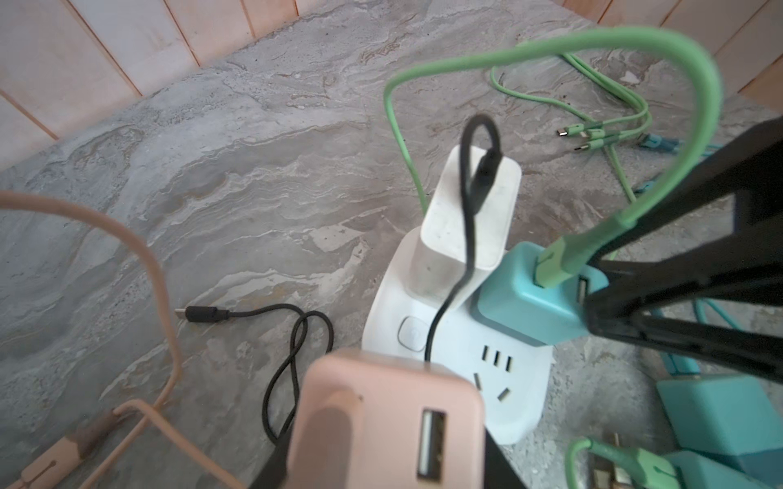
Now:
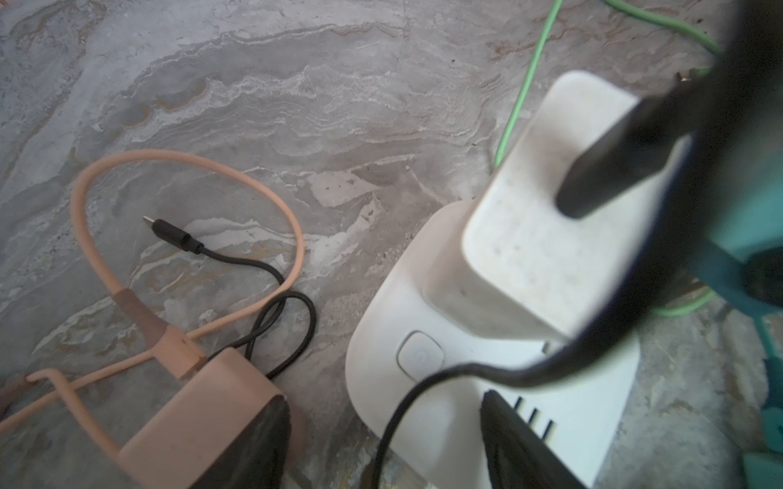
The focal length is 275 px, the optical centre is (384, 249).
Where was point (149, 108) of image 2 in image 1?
[183, 198]
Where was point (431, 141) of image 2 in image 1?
[397, 195]
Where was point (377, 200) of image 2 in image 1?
[363, 242]
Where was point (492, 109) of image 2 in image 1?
[437, 169]
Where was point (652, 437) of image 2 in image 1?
[591, 382]
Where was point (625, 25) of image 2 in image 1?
[517, 104]
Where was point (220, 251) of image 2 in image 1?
[248, 296]
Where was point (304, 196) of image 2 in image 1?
[308, 246]
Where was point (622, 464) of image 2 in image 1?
[574, 406]
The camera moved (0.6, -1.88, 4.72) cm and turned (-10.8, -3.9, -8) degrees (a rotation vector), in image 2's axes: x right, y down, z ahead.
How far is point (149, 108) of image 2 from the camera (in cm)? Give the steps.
Same point in image 1: (183, 198)
Lens distortion: small
With the camera's turn undone = (183, 198) rotated by (10.8, 3.9, 8) degrees = (212, 118)
Shift in x = 212 − 149 = 63 px
Pixels from centre = 212 − 384 = -172 px
Depth = (focal length × move right − pixels from centre × move ahead) ÷ shift = (275 × 0.6 − (-172) × 4.72) ÷ 63 = (165 − (-811.84)) ÷ 63 = 976.84 ÷ 63 = 15.5 cm
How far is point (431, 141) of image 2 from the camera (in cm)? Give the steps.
Same point in image 1: (397, 195)
Lens distortion: small
With the camera's turn undone = (397, 195) rotated by (10.8, 3.9, 8) degrees = (429, 142)
Shift in x = 429 − 431 = -2 px, too small to triangulate
Depth by eye ≈ 15.8 cm
